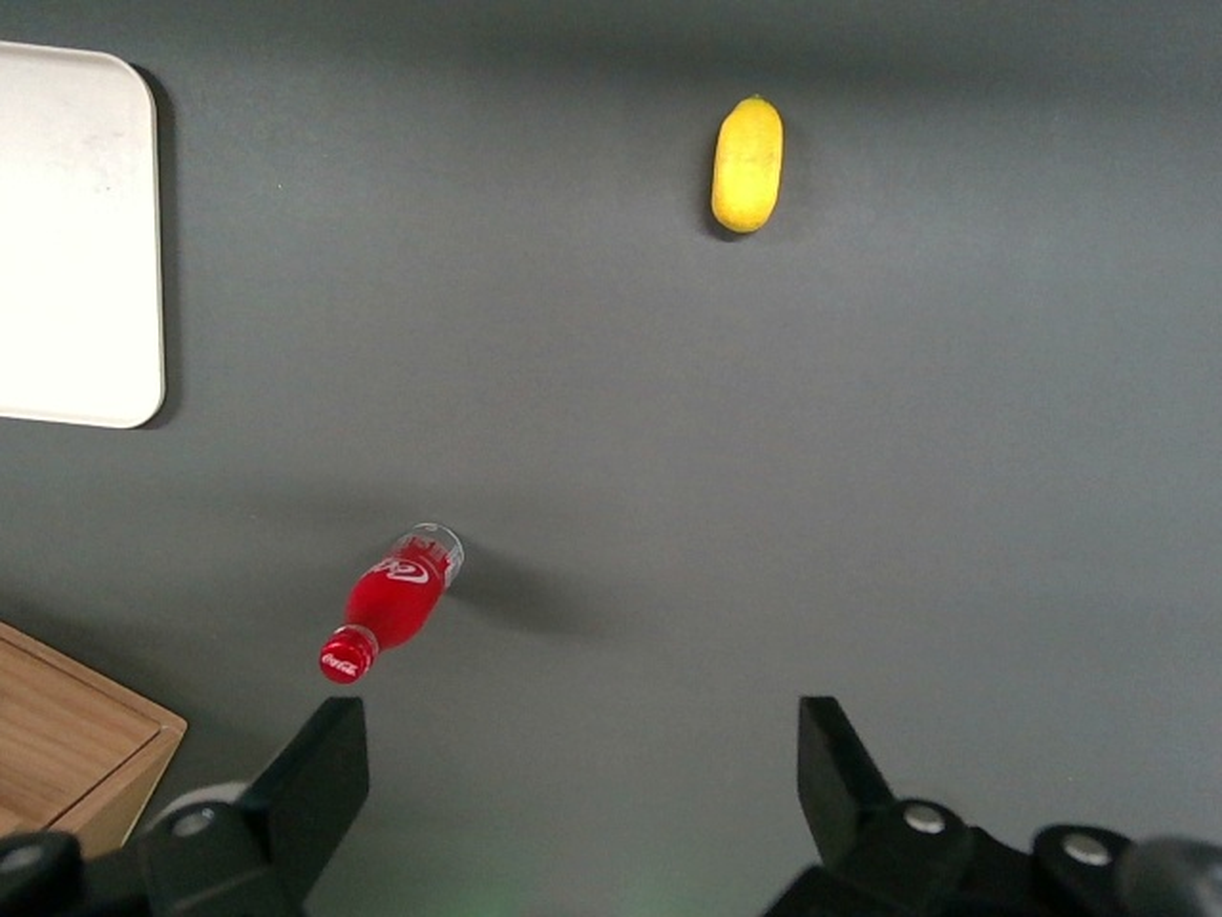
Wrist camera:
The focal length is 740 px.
How wide must the gripper open to fit around the yellow lemon? A rough figure will do. Say it as you would aloud.

Five centimetres.

From end to end, how long is the yellow lemon? A rough figure will do. Say it as you would aloud.

Nine centimetres.

Estimate depth: the white tray. A rough figure will do. Say it as you would aloud.

Fifty-seven centimetres.

